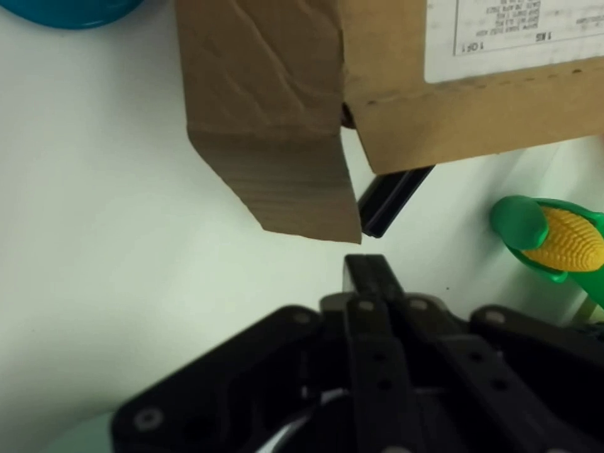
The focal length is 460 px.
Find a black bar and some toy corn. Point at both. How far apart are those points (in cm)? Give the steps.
Black bar: at (394, 201), depth ≈ 29.8 cm
Toy corn: at (569, 241), depth ≈ 27.9 cm
Gap in the image plane ≈ 10.4 cm
Depth gap = 29.8 − 27.9 = 1.9 cm
Total distance = √(gap in the image plane² + depth gap²) = √(10.4² + 1.9²) = 10.6 cm
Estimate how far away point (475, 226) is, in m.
0.342
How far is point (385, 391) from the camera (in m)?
0.087
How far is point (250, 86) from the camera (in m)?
0.165
